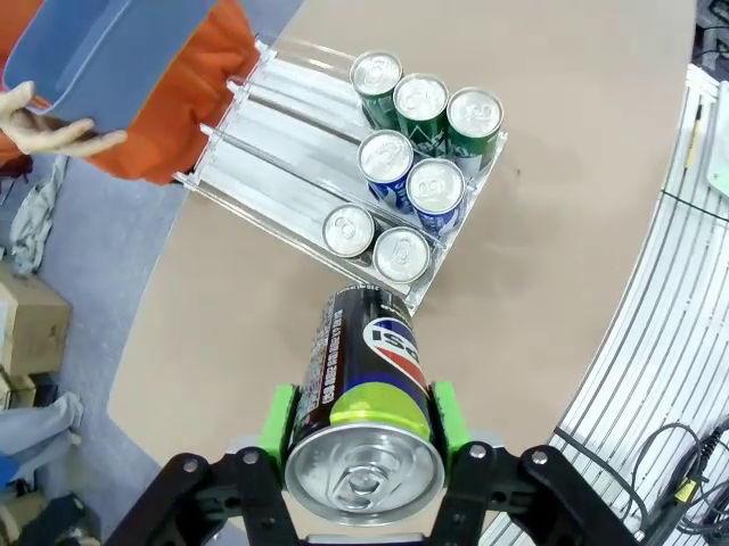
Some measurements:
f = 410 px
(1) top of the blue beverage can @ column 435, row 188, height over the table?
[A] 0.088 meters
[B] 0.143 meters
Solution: [B] 0.143 meters
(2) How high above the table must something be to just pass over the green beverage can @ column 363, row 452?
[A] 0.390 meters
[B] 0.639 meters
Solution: [A] 0.390 meters
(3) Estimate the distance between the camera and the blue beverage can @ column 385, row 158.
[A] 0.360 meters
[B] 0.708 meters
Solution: [A] 0.360 meters
